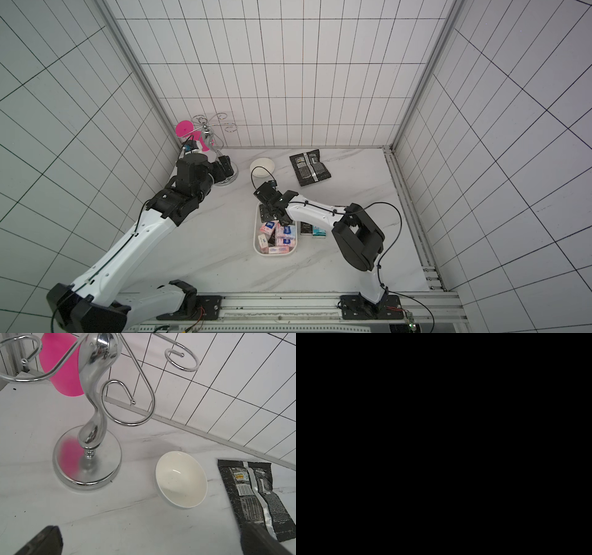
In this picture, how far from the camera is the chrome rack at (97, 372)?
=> 246 mm
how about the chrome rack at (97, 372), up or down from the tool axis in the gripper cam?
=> Up
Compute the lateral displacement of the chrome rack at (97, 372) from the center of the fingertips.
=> 63 mm to the left
